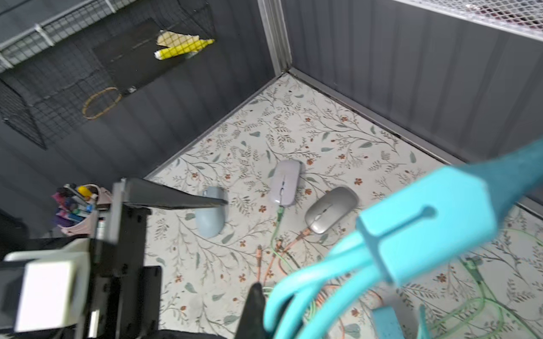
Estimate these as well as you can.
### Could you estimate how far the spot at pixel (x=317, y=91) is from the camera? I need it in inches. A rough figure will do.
31 in.

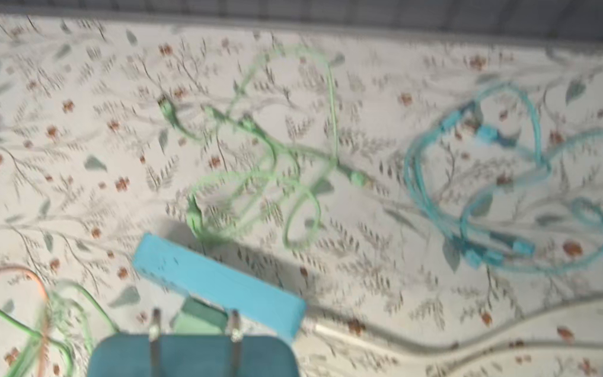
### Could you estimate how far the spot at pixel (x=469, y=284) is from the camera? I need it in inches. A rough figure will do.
16 in.

